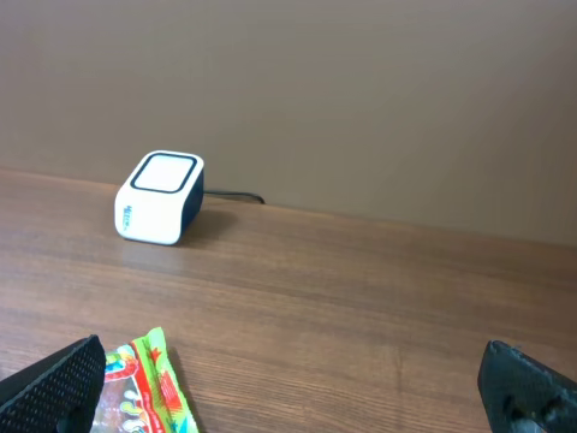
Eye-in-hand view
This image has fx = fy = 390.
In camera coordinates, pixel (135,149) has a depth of 64.0 centimetres.
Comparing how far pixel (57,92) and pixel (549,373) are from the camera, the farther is pixel (57,92).
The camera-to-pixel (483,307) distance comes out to 43.7 centimetres.
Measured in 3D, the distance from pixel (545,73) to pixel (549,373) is 54.9 centimetres.
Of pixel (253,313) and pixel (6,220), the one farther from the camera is pixel (6,220).
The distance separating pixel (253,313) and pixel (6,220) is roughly 38.2 centimetres.
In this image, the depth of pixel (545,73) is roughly 49.4 centimetres.
